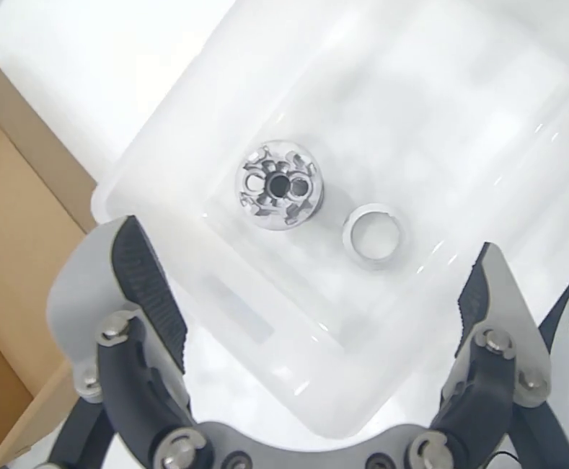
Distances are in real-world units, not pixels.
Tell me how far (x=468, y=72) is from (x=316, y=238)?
0.531 feet

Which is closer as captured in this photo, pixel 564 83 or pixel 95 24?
pixel 564 83

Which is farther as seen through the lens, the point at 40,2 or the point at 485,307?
the point at 40,2

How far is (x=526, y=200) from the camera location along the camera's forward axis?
0.761ft

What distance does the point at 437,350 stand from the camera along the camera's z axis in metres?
0.245

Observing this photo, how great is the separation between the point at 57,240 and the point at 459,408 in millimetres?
348

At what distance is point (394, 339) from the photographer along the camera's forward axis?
0.250 m

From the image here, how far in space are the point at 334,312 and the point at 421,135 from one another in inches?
5.80

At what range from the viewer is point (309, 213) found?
22.2 centimetres

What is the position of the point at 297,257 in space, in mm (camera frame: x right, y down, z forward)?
(10, 18, 274)

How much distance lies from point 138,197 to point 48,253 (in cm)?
16.4

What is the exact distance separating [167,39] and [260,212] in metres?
0.185

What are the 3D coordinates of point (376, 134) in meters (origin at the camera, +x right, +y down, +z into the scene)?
(0.069, -0.075, 0.256)

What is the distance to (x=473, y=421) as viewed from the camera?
2.68 inches

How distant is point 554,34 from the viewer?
225 mm

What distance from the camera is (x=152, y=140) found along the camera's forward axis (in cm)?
20.6

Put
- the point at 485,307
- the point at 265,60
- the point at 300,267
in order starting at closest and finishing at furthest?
the point at 485,307, the point at 265,60, the point at 300,267

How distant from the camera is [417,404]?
0.842 ft

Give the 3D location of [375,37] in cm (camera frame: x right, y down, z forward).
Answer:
(6.8, -14.7, 25.1)

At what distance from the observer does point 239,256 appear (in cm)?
27.9

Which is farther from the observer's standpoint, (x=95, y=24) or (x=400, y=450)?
(x=95, y=24)

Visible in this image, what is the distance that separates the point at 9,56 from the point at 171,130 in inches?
10.14

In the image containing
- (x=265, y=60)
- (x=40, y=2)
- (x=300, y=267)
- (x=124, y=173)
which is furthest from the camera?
(x=40, y=2)
